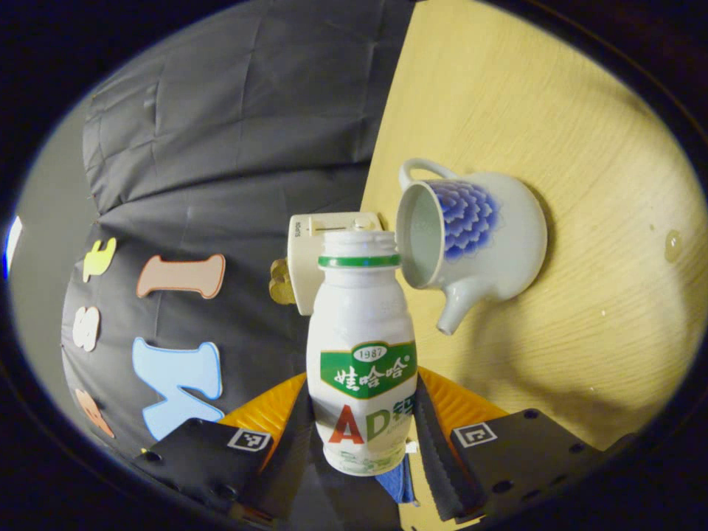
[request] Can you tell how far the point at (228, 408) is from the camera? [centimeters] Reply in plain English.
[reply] Measured from the camera, the point at (228, 408) is 40 cm away.
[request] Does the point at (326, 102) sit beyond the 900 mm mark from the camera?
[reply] nope
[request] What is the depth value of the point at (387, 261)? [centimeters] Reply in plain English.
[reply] The point at (387, 261) has a depth from the camera of 10 cm.
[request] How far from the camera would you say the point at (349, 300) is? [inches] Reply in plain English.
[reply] In camera coordinates, the point at (349, 300) has a depth of 4 in.
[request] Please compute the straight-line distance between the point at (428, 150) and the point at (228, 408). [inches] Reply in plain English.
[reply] The point at (428, 150) and the point at (228, 408) are 27 in apart.
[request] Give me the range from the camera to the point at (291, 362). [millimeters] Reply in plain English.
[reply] The point at (291, 362) sits 503 mm from the camera.
